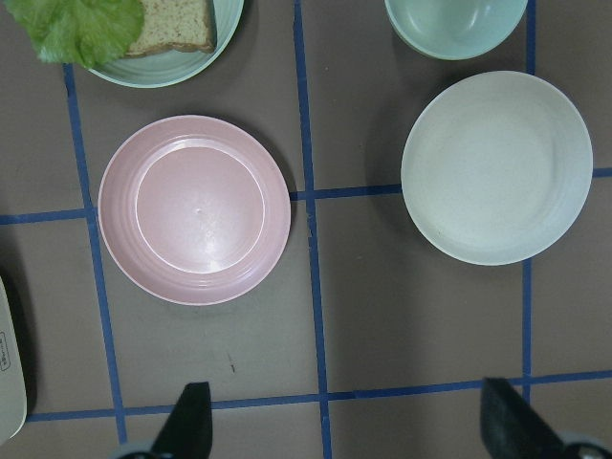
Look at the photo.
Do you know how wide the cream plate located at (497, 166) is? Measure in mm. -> ~200 millimetres
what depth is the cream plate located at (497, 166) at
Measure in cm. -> ~48.2 centimetres
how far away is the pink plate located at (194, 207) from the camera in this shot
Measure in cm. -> ~49.1 centimetres
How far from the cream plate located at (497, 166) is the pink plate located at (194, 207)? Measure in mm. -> ~335 millimetres
